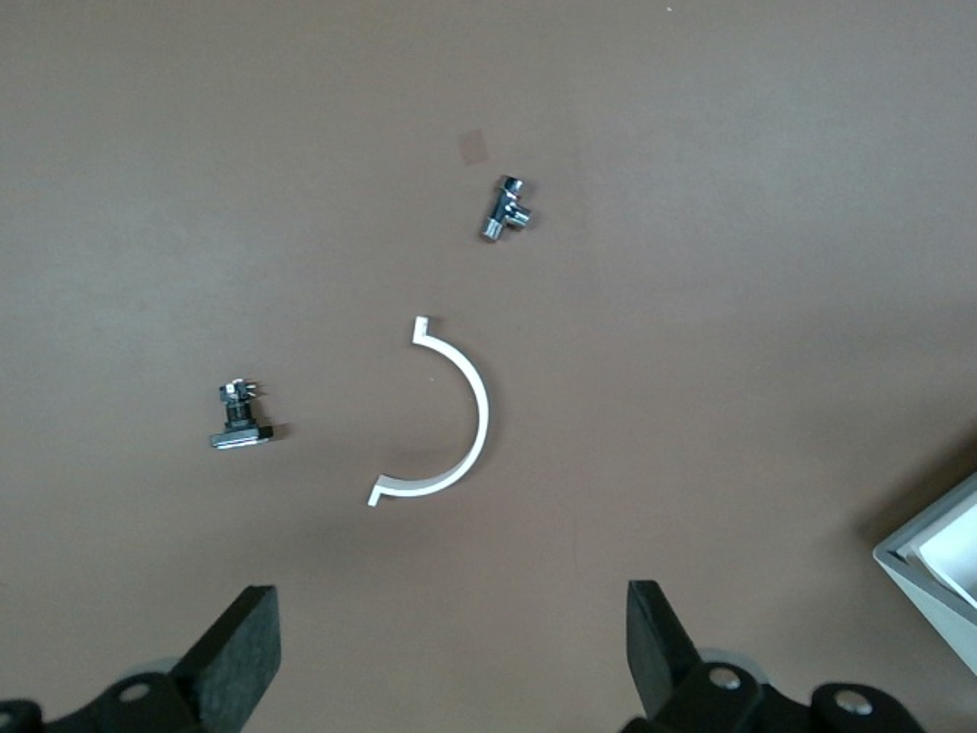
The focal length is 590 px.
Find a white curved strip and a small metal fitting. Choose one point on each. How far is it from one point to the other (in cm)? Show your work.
White curved strip: at (388, 487), depth ≈ 58.8 cm
Small metal fitting: at (507, 213), depth ≈ 54.7 cm
Offset across the image ≈ 28.7 cm
Depth offset = 58.8 − 54.7 = 4.1 cm
Total distance = √(offset across the image² + depth offset²) = √(28.7² + 4.1²) = 29.0 cm
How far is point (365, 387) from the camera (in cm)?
59.0
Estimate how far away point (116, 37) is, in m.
0.552
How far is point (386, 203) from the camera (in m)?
0.565
